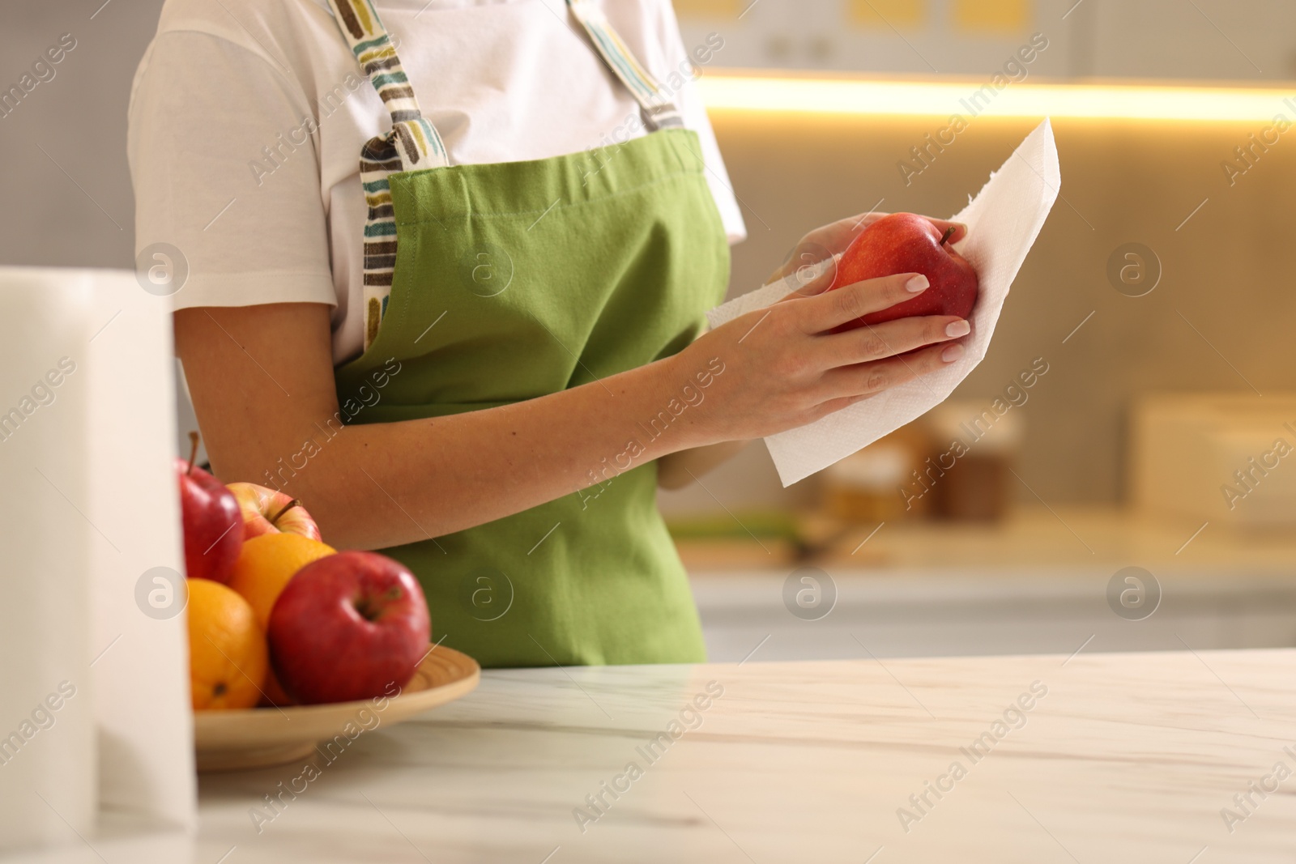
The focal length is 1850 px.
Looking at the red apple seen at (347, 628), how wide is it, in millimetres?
76 millimetres

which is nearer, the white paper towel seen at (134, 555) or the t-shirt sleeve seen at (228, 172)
The white paper towel

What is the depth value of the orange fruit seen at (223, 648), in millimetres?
822 millimetres

